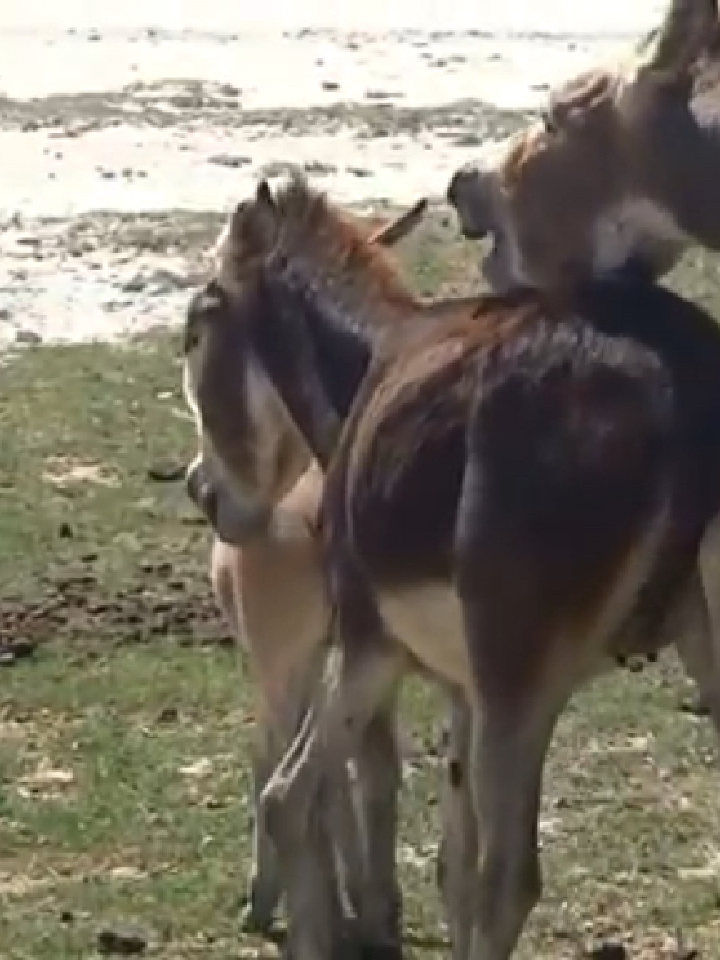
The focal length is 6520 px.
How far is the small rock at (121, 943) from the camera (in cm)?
1725.0
